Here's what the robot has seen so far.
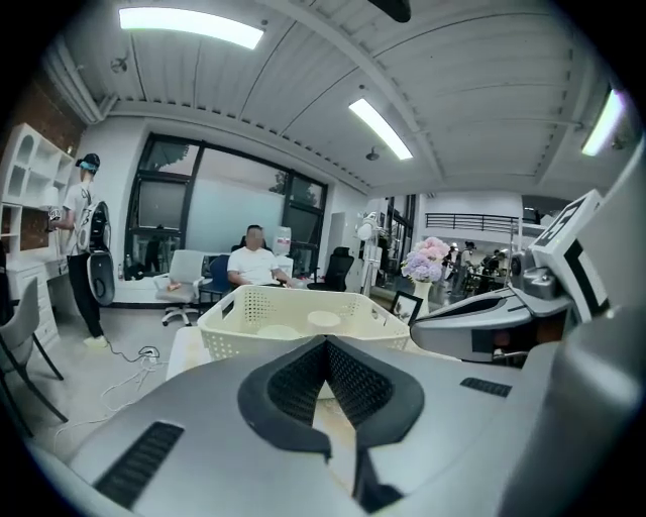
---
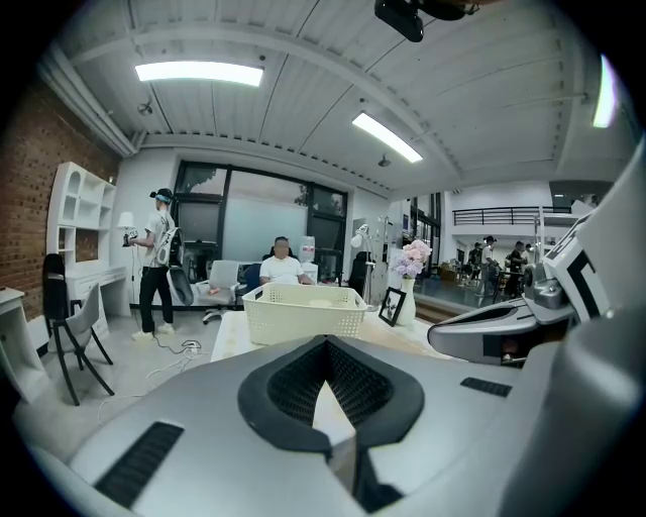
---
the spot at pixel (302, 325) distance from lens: 0.39 meters.
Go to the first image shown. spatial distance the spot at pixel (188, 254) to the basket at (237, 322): 2.05 meters.
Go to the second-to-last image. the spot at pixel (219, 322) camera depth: 0.25 meters.
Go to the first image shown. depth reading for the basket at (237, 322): 0.34 meters.
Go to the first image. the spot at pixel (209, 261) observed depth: 2.15 meters.
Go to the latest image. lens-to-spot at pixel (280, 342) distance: 0.40 meters.
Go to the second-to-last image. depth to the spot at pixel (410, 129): 1.54 meters.
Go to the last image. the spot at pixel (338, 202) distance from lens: 3.45 meters.
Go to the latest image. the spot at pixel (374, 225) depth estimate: 3.07 meters.
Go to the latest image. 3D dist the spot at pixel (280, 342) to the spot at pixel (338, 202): 3.49 meters.
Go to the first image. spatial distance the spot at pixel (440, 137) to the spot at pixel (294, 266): 3.44 meters.
